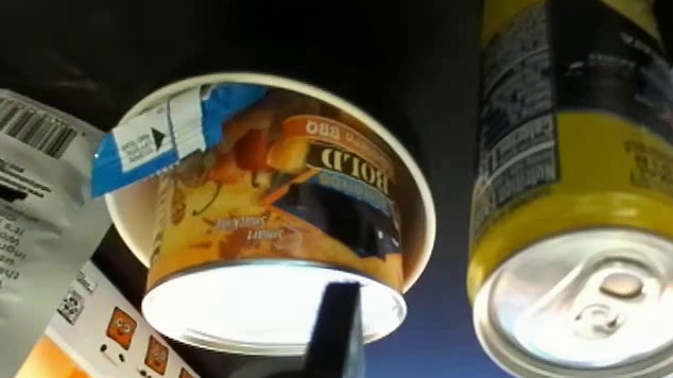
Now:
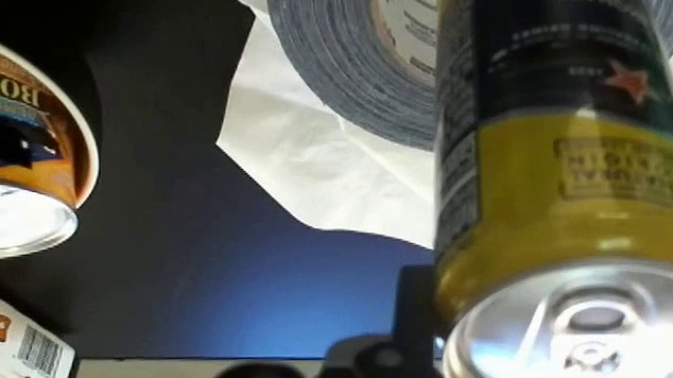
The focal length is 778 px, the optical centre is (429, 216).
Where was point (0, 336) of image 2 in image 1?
out of view
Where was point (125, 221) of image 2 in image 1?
hidden
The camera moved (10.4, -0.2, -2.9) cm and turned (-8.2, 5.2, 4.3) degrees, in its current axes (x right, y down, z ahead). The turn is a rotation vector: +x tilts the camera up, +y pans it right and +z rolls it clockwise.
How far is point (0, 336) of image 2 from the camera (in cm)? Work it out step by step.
Match in image 1: out of view, so can't triangulate
Depth ≈ 47.5 cm
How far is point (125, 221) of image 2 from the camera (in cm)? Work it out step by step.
Match in image 1: hidden, so can't triangulate
Depth ≈ 43.7 cm
